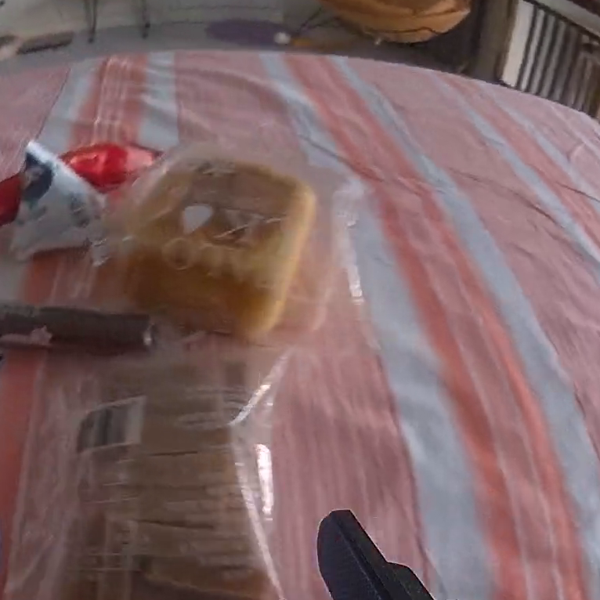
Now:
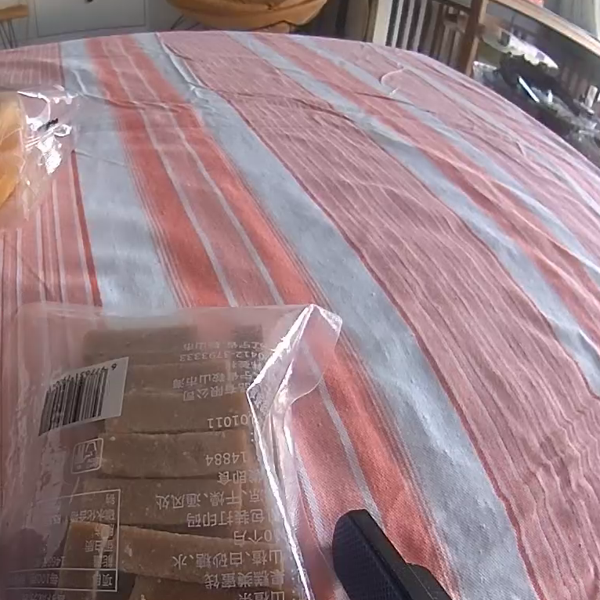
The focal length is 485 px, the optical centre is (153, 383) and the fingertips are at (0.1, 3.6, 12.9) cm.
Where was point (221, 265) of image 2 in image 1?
[494, 420]
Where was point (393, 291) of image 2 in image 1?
out of view
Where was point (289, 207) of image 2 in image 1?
[534, 350]
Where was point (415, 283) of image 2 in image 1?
out of view
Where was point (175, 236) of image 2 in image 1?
[456, 380]
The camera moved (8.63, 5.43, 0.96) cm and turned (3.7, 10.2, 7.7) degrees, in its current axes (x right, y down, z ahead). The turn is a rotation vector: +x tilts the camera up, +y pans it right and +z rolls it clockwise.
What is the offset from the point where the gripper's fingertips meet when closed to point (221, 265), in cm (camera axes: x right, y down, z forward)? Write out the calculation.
Same point in image 1: (494, 420)
Lens distortion: too large to triangulate
Depth by eye ≈ 17.6 cm
Right of the camera = (x − centre x) × depth ÷ focal length = (221 − 153) × 17.6 ÷ 485 = 2.5 cm
Down from the camera = (y − centre y) × depth ÷ focal length = (265 − 383) × 17.6 ÷ 485 = -4.3 cm
From the fingertips = (right, down, depth) − fingertips = (2.5, -4.3, 17.6) − (0.1, 3.6, 12.9) = (2.4, -7.9, 4.7) cm
Would the fingertips close on that exact spot? no
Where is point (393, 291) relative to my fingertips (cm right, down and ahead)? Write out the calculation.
Same point in image 1: out of view, so can't triangulate
Depth by eye ≈ 16.9 cm
Right of the camera ≈ 9.3 cm
Down from the camera ≈ -3.6 cm
From the fingertips = (right, down, depth) − fingertips = (9.3, -3.6, 16.9) − (0.1, 3.6, 12.9) = (9.2, -7.2, 4.0) cm
Would the fingertips close on that exact spot? no
